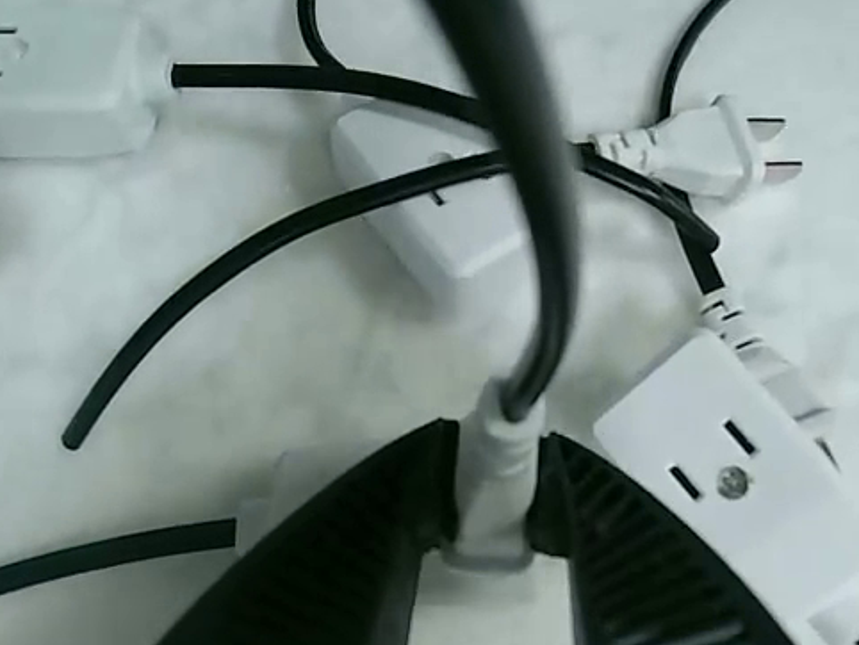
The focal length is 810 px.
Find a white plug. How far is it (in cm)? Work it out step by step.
Position in the image: (697, 433)
Endpoints: (645, 380), (856, 590)
Span in the image = √((856 - 645)² + (590 - 380)²) = 298 px
Real span ≈ 4.9 cm
Depth = focal length · real span / span in the image = 810 · 4.9 / 298 = 13.3 cm
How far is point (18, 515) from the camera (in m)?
0.17
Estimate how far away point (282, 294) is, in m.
0.19
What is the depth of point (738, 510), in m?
0.14
